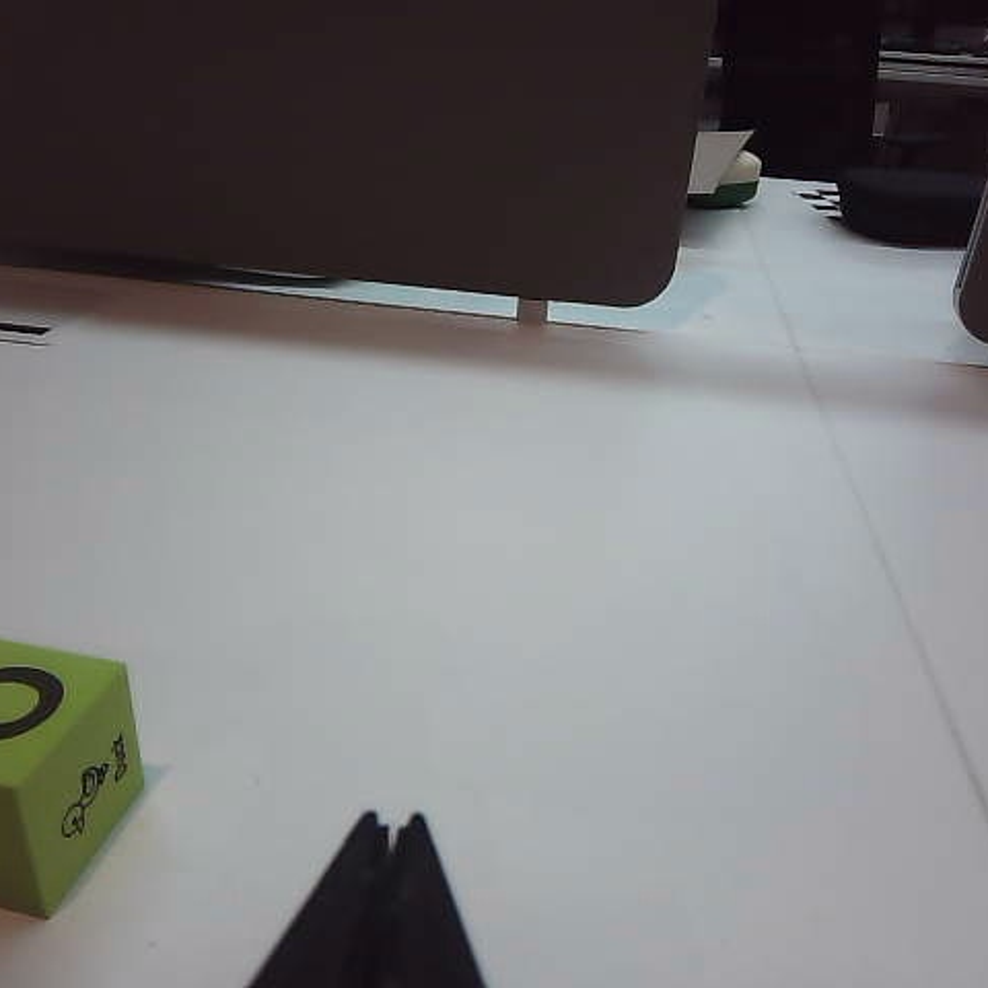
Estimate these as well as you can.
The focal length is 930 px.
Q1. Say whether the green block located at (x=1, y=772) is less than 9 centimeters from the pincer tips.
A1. No.

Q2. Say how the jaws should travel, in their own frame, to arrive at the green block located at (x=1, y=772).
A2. Left: 11.7 centimeters; down: 10.5 centimeters; forward: 10.2 centimeters.

